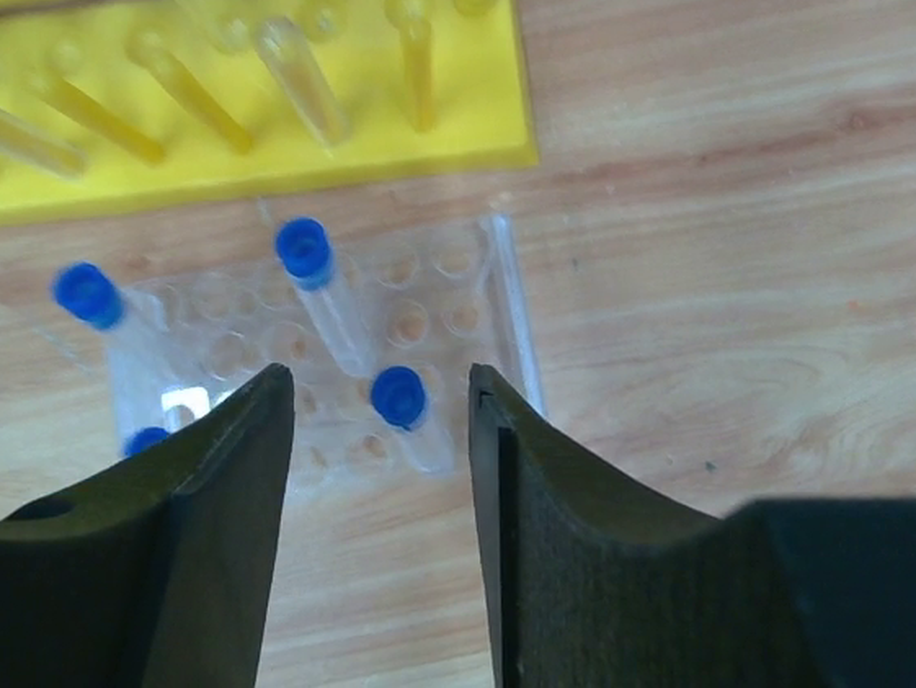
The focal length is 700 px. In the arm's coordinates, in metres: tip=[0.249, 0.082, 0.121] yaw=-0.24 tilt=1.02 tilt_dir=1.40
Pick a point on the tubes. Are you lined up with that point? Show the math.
Tubes: at (304, 254)
Going straight down, the gripper lands at: (424, 390)
Error right in the image ≈ -0.020 m
Error up in the image ≈ 0.031 m
Image right, in the arm's axes = (cos(yaw), sin(yaw)) = (cos(-0.24), sin(-0.24)) = (0.971, -0.238)
Image up, in the arm's axes = (-sin(yaw), cos(yaw)) = (0.238, 0.971)
Move = error right * image right + error up * image up = -0.020 * (0.971, -0.238) + 0.031 * (0.238, 0.971) = (-0.012, 0.035) m
Goal = tip + move = (0.249, 0.082) + (-0.012, 0.035) = (0.237, 0.117) m
Length of the move = sqrt((-0.012)^2 + 0.035^2) = 0.037 m
Lined up (within 0.02 m)? 0.037 >= 0.02, so no
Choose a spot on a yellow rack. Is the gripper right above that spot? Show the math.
Yellow rack: at (443, 149)
Going straight down, the gripper lands at: (424, 390)
Error right in the image ≈ 0.009 m
Error up in the image ≈ 0.082 m
Image right, in the arm's axes = (cos(yaw), sin(yaw)) = (cos(-0.24), sin(-0.24)) = (0.971, -0.238)
Image up, in the arm's axes = (-sin(yaw), cos(yaw)) = (0.238, 0.971)
Move = error right * image right + error up * image up = 0.009 * (0.971, -0.238) + 0.082 * (0.238, 0.971) = (0.028, 0.077) m
Goal = tip + move = (0.249, 0.082) + (0.028, 0.077) = (0.277, 0.159) m
Length of the move = sqrt(0.028^2 + 0.077^2) = 0.082 m
Lined up (within 0.02 m)? 0.082 >= 0.02, so no
